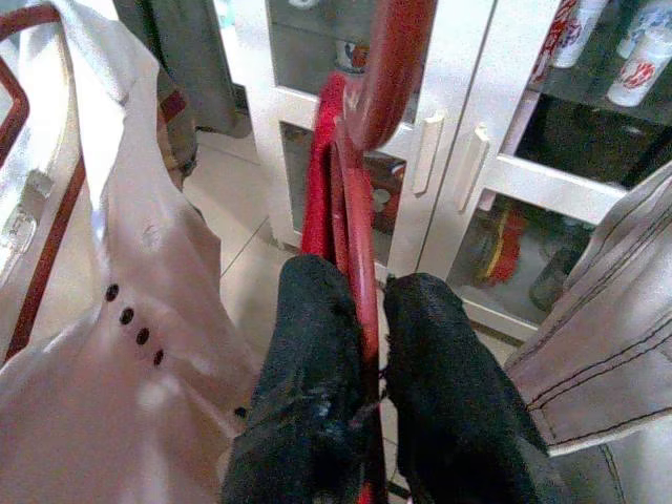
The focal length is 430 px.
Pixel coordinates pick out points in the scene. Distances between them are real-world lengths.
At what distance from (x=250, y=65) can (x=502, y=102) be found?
391 mm

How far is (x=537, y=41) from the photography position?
1.537ft

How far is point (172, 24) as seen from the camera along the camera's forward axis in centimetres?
103.0

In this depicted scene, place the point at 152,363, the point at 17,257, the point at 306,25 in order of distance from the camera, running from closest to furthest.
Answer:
the point at 17,257 < the point at 152,363 < the point at 306,25

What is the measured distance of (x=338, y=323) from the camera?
72 mm

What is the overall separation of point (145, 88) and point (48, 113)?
67mm

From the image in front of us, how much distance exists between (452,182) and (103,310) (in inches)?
20.71

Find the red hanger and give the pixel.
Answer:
[362,243]

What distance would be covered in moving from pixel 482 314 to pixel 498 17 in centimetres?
61.4

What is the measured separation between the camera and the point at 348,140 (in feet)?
0.322

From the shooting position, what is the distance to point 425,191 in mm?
693

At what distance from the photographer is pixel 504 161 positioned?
0.591 m

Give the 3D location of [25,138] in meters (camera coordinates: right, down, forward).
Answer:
(-0.158, -0.057, 0.218)

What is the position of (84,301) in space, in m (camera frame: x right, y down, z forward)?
(-0.148, 0.030, 0.252)

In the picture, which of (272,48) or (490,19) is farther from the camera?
(272,48)

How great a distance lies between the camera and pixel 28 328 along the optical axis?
21.9cm

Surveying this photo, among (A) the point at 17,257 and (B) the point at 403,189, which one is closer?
(A) the point at 17,257

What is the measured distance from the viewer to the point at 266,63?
667 mm
